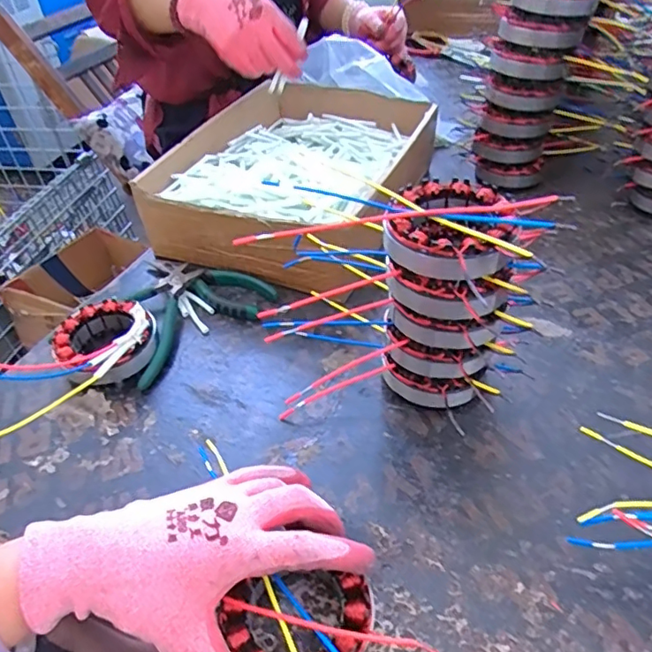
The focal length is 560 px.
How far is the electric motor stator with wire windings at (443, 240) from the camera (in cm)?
36.8
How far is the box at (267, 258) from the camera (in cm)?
66.2
